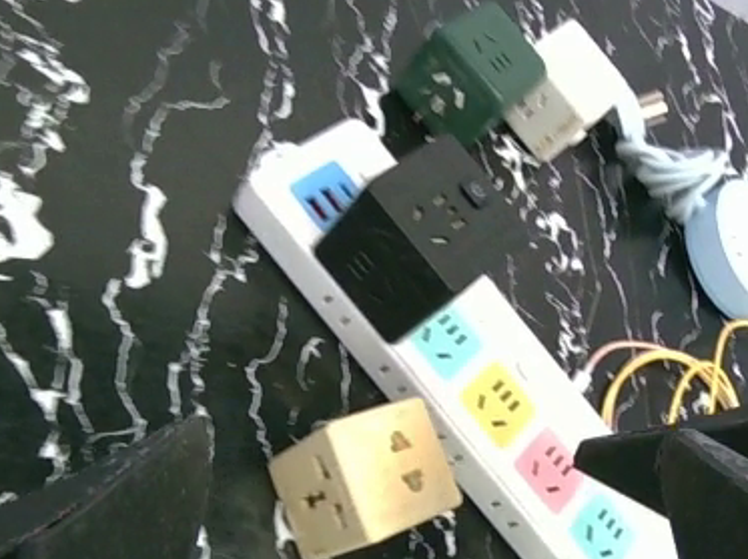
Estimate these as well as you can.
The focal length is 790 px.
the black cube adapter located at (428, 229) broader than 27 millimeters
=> yep
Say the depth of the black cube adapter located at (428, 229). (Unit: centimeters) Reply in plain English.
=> Seen from the camera, the black cube adapter located at (428, 229) lies at a depth of 32 centimeters.
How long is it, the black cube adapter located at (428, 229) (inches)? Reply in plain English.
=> Judging from the image, the black cube adapter located at (428, 229) is about 3 inches long.
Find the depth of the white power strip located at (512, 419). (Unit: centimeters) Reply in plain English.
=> Relative to the camera, the white power strip located at (512, 419) sits at a depth of 38 centimeters.
